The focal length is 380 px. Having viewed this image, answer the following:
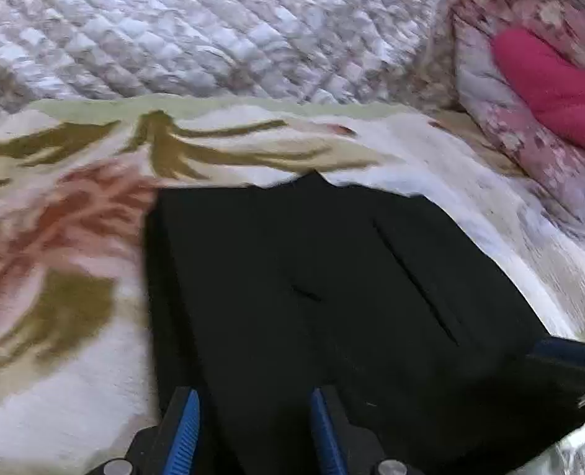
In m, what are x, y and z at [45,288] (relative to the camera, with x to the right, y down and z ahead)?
(-0.135, 0.024, 0.177)

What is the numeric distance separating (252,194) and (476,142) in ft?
1.424

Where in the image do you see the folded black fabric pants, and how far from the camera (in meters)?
(319, 305), 0.163 meters

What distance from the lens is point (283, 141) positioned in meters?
0.371

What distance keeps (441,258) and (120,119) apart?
1.170 feet

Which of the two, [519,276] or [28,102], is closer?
[519,276]

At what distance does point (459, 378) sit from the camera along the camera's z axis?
5.76 inches

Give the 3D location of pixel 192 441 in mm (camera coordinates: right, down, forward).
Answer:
(-28, 58, 95)

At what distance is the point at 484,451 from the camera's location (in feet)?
0.411

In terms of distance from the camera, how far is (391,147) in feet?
1.408

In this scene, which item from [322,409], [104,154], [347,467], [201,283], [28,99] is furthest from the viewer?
[28,99]

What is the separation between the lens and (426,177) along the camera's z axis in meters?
0.371

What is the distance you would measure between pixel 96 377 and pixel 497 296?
0.215 meters

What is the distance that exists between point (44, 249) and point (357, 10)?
52.5 cm

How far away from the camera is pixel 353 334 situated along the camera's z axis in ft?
0.509

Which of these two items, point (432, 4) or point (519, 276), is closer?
point (519, 276)

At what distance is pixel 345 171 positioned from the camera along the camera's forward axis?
34.4 centimetres

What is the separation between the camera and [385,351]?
151mm
